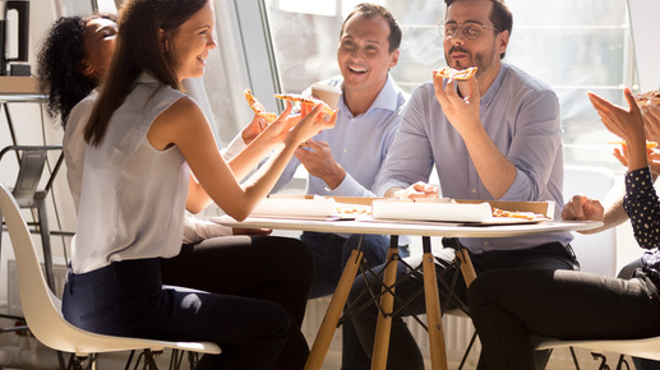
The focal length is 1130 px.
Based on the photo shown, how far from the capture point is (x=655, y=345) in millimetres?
2521

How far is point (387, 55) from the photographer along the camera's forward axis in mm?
3741

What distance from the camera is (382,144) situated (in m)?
3.74

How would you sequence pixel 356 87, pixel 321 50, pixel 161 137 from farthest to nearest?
pixel 321 50, pixel 356 87, pixel 161 137

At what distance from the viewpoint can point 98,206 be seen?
2.61m

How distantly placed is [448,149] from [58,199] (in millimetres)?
2241

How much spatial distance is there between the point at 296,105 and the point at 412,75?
135 cm

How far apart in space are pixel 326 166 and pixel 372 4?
719 millimetres

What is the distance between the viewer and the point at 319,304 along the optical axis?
411 centimetres

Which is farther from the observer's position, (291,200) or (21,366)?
(21,366)

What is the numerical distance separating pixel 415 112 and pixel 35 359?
2.13 m

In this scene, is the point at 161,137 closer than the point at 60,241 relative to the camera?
Yes

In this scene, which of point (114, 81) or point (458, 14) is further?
point (458, 14)

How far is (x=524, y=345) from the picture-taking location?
2.71 m

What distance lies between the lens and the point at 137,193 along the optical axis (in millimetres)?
2605

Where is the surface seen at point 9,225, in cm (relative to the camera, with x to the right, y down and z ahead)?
(-72, 9, 258)

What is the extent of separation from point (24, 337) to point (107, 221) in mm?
2393

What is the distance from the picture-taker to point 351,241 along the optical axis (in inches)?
139

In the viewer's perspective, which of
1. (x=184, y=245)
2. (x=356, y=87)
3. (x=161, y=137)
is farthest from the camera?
(x=356, y=87)

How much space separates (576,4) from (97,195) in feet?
7.35

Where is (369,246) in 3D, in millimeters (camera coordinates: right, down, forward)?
(124, 194, 3543)

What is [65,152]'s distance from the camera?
2.86 m

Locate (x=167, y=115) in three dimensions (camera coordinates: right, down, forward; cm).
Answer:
(-37, -16, 261)
